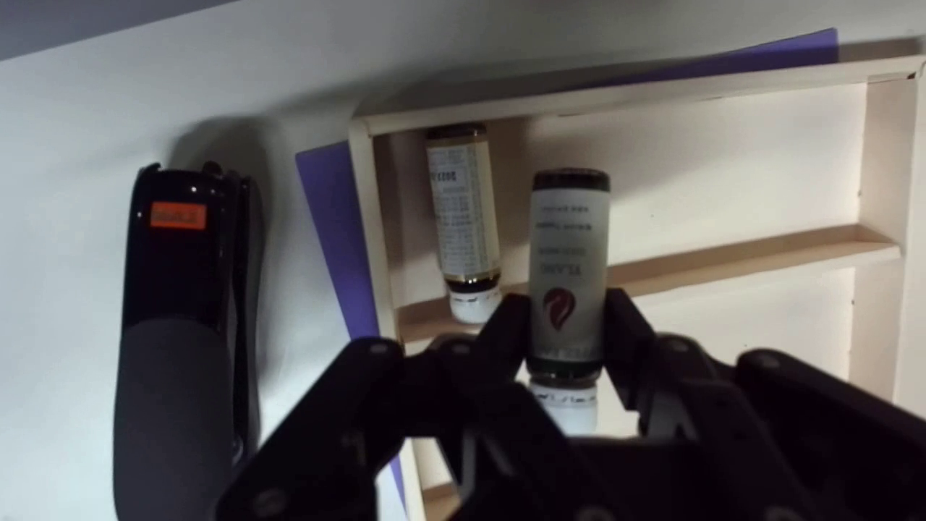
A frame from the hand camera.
[request] Before I go further, how long is the small white-labelled bottle @ (x=458, y=142)?
[reply] 8.1 cm.
[request] Before I do anything, I need to know how wide the small white-labelled bottle @ (x=458, y=142) is.
[reply] 2.3 cm.
